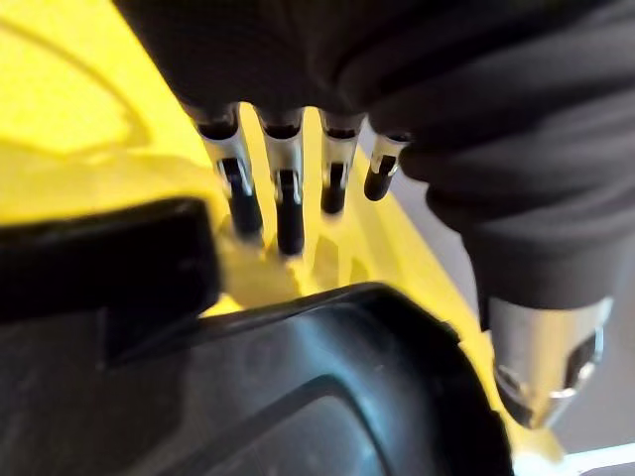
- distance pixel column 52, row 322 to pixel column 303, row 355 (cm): 9.6
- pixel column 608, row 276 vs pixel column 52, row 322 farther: pixel column 52, row 322
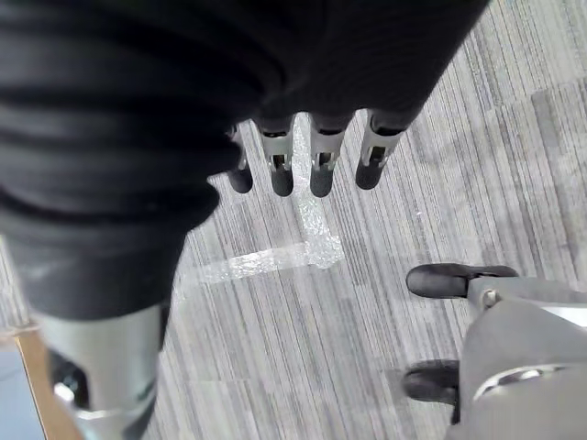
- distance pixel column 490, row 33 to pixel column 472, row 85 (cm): 8.7
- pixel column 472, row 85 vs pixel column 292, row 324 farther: pixel column 292, row 324
